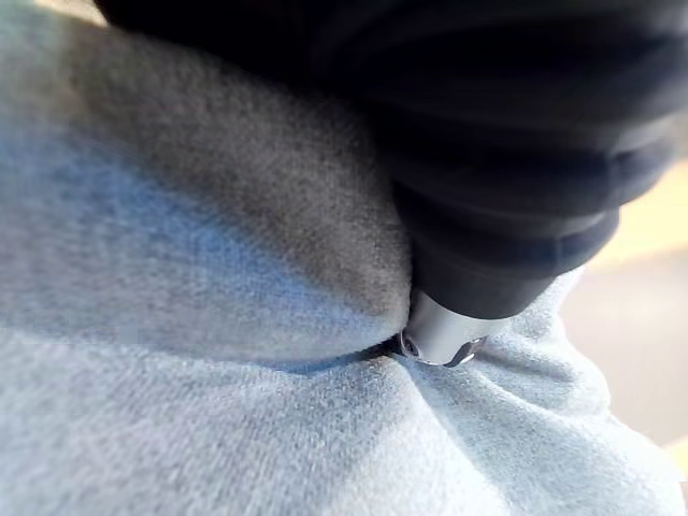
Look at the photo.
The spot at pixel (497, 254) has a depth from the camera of 0.061 meters.
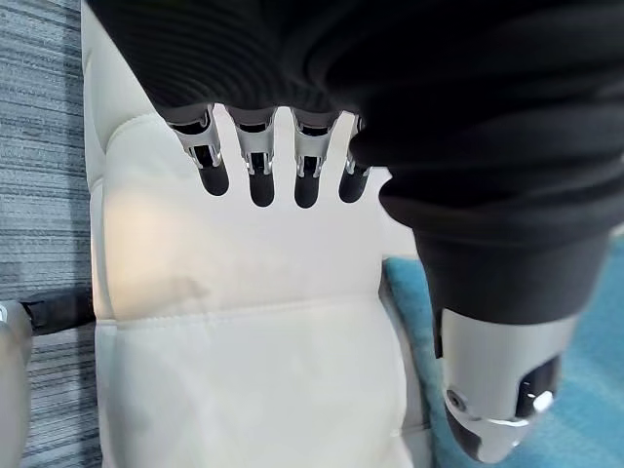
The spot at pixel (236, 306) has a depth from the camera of 0.313 meters.
